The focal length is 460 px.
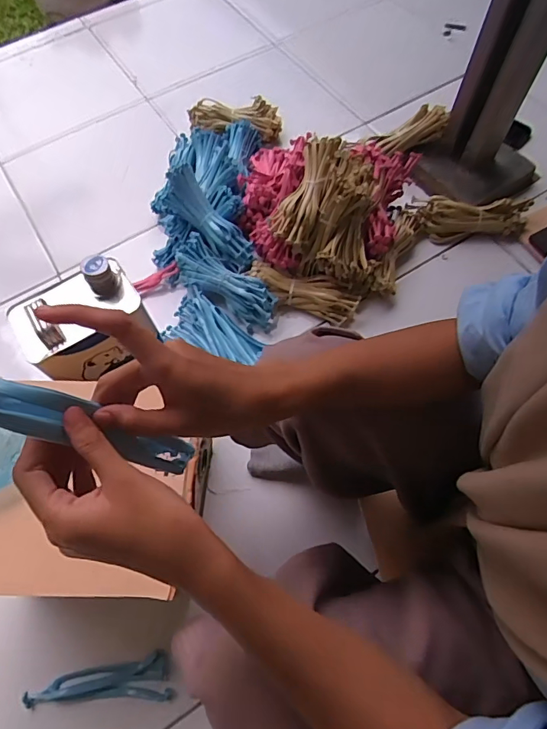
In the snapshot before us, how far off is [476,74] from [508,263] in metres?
0.336

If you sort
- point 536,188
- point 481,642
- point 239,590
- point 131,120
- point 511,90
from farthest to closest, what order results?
1. point 131,120
2. point 536,188
3. point 511,90
4. point 481,642
5. point 239,590

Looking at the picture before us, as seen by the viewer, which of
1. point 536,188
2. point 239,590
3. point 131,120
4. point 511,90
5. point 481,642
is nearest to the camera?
point 239,590

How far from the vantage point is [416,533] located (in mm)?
501

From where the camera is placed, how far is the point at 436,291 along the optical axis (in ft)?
2.925

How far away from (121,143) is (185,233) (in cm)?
46.5

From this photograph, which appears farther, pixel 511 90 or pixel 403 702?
pixel 511 90

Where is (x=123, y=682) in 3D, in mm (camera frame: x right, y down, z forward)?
(-207, 439, 630)

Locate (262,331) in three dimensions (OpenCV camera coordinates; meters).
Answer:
(-0.020, -0.062, 0.847)

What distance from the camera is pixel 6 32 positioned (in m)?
1.737

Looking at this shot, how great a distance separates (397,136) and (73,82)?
902 mm

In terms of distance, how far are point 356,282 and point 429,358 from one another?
0.500m

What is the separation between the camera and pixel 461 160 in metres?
0.932

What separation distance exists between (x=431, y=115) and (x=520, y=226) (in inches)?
11.08

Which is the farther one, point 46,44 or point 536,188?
point 46,44

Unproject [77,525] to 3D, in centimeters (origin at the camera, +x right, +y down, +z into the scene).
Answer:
(-10.2, 8.3, 23.6)

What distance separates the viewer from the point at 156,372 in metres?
0.265

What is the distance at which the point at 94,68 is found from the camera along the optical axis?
4.036 ft

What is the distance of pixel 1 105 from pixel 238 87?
0.642 m

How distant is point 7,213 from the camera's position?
112.4 cm

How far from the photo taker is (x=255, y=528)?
0.736 m

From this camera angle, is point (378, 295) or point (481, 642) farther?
point (378, 295)

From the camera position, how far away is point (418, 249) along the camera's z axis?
90.4 cm
